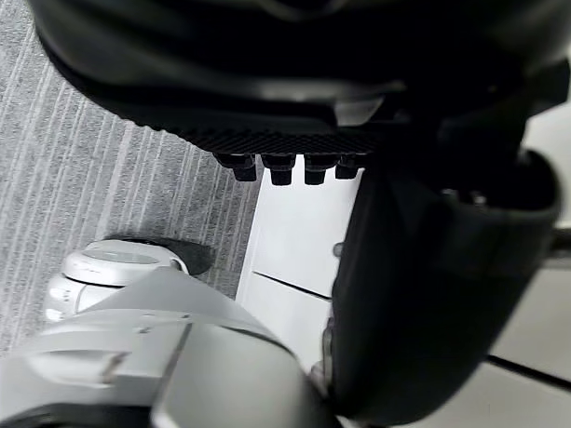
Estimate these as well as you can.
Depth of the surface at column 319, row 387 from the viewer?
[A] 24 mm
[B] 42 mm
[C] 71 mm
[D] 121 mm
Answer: C
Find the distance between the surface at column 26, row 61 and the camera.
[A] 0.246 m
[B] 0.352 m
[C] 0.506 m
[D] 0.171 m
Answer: C
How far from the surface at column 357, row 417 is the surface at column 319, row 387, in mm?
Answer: 11 mm.
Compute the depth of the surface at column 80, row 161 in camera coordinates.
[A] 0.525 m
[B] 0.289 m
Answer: A
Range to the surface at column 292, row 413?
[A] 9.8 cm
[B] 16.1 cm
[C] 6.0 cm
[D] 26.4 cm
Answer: C
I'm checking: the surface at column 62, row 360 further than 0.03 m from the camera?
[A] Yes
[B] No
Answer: A
